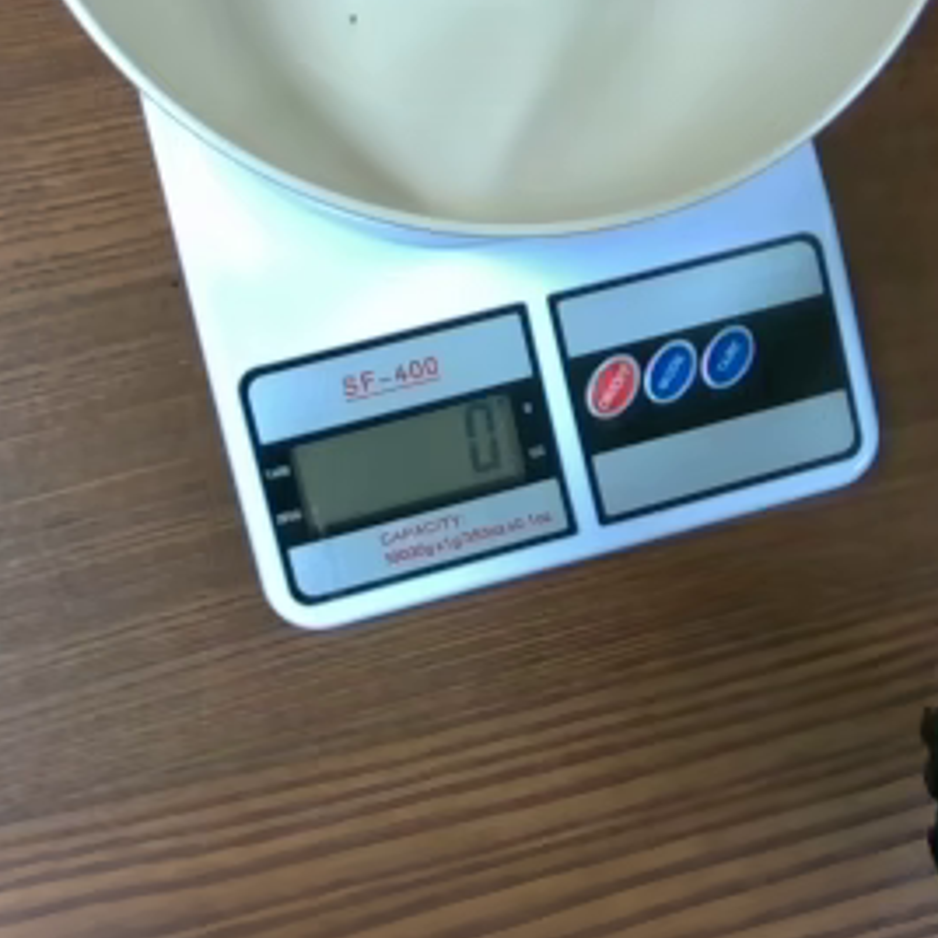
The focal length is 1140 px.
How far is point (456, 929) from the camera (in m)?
0.27
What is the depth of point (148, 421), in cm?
27.5
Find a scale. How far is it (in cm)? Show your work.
Location: (512, 407)
Opposite edges: (207, 372), (830, 222)
Size in pixels = √((830 - 207)² + (372 - 222)²) = 641 px
Physical size ≈ 15.0 cm
Distance = focal length × physical size / size in pixels = 1140 × 15.0 / 641 = 26.7 cm
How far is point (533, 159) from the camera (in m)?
0.24
